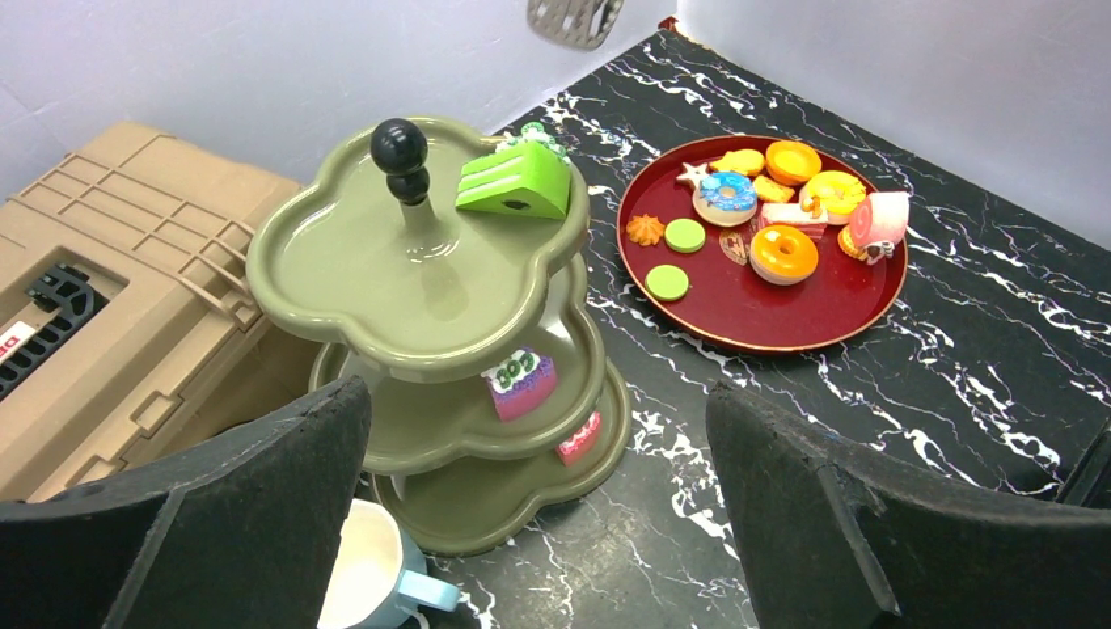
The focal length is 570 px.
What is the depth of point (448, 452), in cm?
37.9
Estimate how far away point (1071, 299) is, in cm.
56.7
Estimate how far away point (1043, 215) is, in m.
0.626
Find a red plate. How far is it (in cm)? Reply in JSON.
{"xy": [750, 315], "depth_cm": 57.8}
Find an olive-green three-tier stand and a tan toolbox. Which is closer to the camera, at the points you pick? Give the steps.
Olive-green three-tier stand: at (430, 287), depth: about 32.4 cm
Tan toolbox: at (148, 359), depth: about 36.5 cm
Comparison: 32.4 < 36.5
Closer: olive-green three-tier stand
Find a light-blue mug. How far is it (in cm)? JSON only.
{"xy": [380, 586], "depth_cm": 36.7}
